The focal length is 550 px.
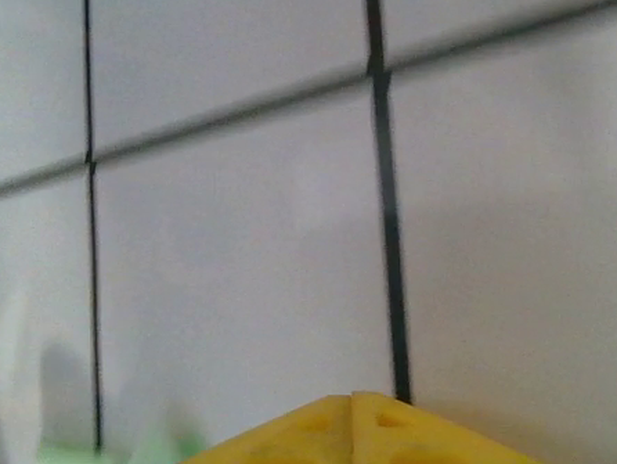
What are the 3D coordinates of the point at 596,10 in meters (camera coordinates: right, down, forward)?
(0.044, -0.034, 0.079)

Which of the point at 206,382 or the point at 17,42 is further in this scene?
the point at 17,42

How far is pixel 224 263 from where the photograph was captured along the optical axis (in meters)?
0.128

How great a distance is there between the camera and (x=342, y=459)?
0.069m

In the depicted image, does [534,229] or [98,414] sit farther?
[98,414]

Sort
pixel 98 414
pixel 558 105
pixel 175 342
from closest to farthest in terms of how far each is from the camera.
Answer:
pixel 558 105 < pixel 175 342 < pixel 98 414

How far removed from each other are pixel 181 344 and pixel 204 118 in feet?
0.183

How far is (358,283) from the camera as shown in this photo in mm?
105

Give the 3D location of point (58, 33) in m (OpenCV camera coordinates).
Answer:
(-0.080, -0.064, 0.179)

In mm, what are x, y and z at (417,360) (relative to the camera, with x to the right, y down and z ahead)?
(19, 23, 97)

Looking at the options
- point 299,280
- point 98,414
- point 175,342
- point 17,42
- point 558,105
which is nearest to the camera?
point 558,105

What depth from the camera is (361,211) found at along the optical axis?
0.105 meters

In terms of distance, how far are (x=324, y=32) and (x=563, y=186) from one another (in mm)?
58

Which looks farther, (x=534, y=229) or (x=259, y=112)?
(x=259, y=112)

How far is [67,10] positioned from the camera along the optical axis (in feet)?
0.577

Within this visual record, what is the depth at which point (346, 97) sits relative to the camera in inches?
4.24

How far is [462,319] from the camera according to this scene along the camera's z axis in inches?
3.62

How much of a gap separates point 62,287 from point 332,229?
0.104 m

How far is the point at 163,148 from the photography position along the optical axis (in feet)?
0.471

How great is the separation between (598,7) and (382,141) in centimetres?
4.1

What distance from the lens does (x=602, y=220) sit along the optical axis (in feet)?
0.257

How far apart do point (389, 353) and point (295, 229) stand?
0.032m

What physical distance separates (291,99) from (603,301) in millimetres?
72
